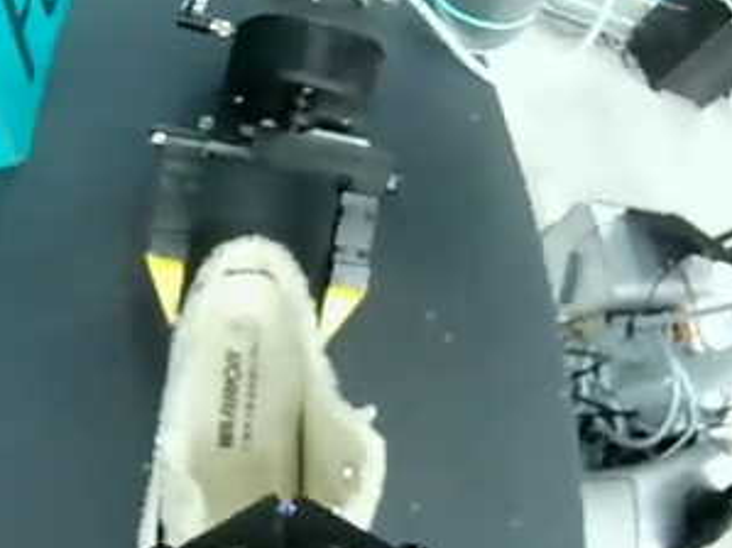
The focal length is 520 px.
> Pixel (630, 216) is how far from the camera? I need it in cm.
98.7 cm
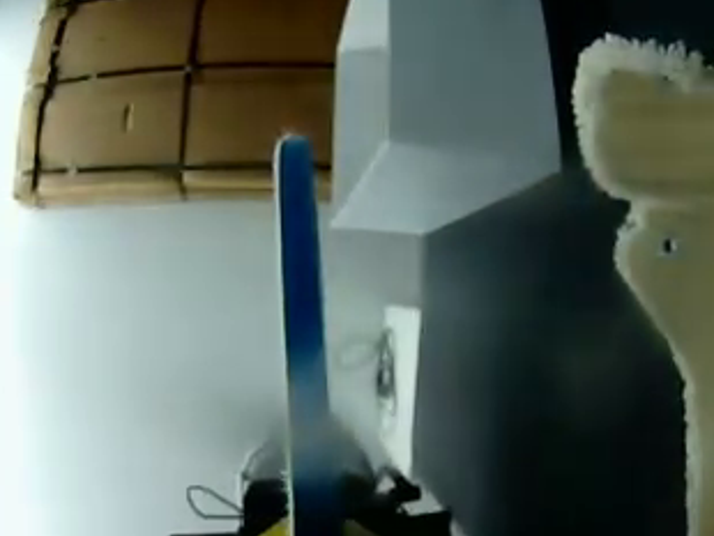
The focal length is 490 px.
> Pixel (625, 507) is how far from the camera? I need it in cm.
23.9 cm
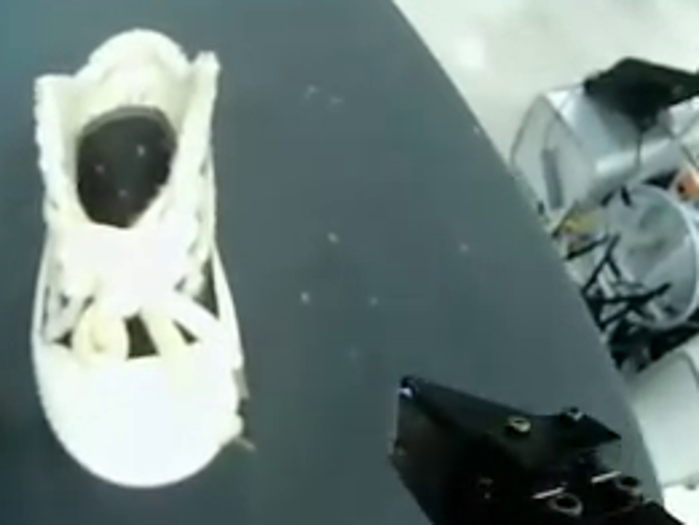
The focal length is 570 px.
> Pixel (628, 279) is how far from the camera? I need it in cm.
104.6 cm
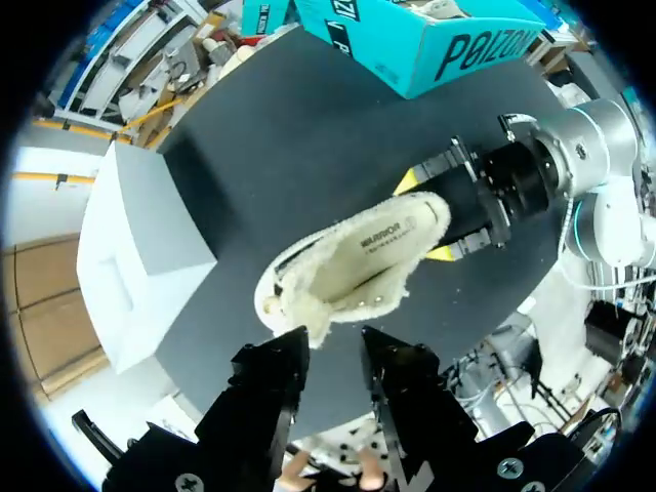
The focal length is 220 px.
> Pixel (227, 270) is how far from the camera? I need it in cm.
31.3 cm
